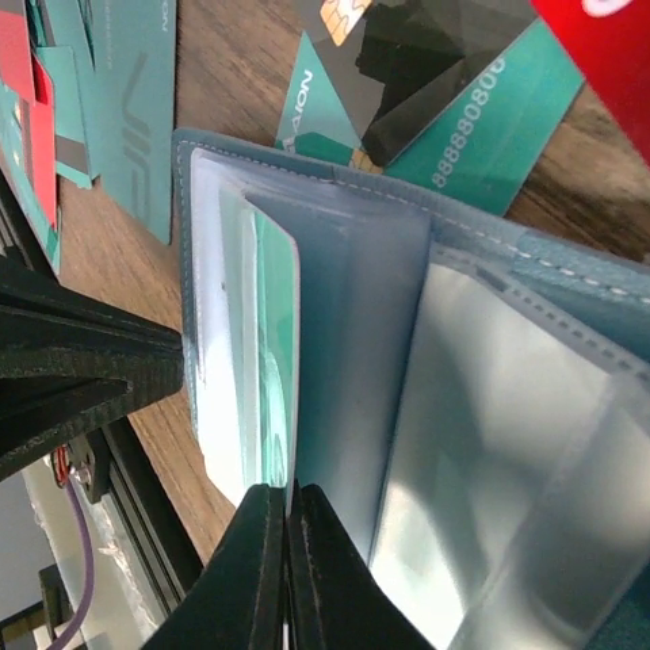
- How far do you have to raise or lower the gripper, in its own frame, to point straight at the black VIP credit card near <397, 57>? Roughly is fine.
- Offset is 75 millimetres up.
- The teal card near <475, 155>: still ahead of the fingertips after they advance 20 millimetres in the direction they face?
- no
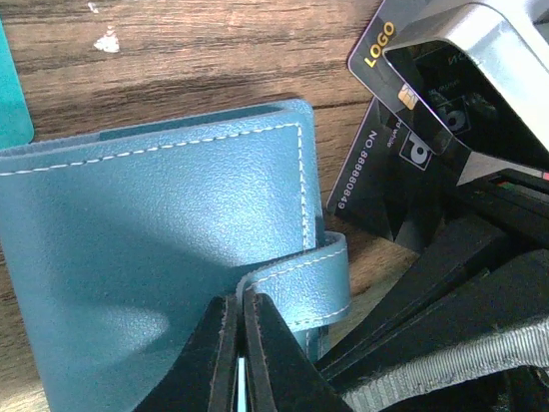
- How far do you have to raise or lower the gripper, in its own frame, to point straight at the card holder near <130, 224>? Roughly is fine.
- Offset is 29 millimetres up.
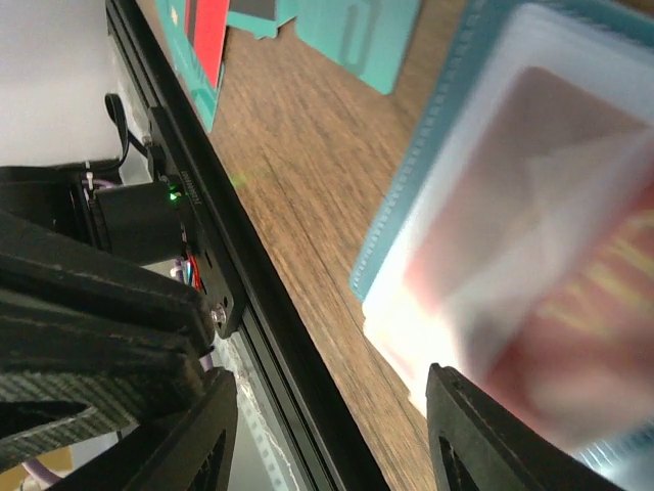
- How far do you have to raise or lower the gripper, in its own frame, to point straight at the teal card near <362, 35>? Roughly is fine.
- Offset is 78 millimetres up.
